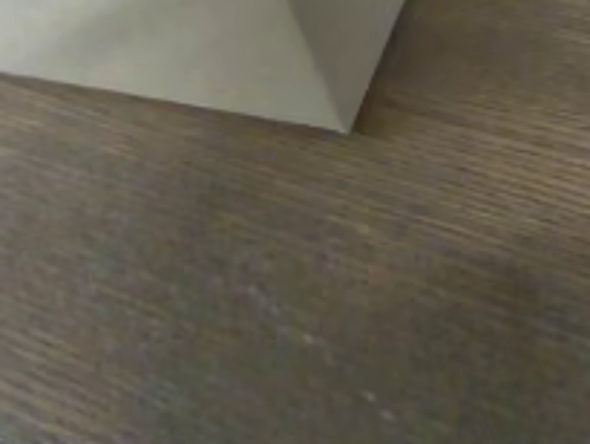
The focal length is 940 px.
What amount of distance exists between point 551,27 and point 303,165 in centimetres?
7.4

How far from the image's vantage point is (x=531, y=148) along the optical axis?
22.2 centimetres

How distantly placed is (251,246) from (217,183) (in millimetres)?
22

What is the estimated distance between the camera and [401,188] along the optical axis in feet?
0.746

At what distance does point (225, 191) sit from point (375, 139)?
0.040 meters

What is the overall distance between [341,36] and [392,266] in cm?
5.5

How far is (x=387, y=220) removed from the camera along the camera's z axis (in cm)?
22.5

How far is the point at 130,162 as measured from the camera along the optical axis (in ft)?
0.839

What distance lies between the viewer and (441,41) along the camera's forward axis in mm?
245

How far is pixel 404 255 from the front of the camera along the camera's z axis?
0.219 m

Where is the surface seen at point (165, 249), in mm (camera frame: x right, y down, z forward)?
(-30, 6, 240)

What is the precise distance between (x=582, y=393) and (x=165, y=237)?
0.108 m

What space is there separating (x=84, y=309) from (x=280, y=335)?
5.1cm

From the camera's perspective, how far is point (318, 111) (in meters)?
0.230

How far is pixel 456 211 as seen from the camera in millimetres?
220

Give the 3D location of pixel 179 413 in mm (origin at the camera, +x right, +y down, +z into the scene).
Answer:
(-24, 42, 219)

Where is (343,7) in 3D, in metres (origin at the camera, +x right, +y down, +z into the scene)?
(0.012, -0.050, 0.216)

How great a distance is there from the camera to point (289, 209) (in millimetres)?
234
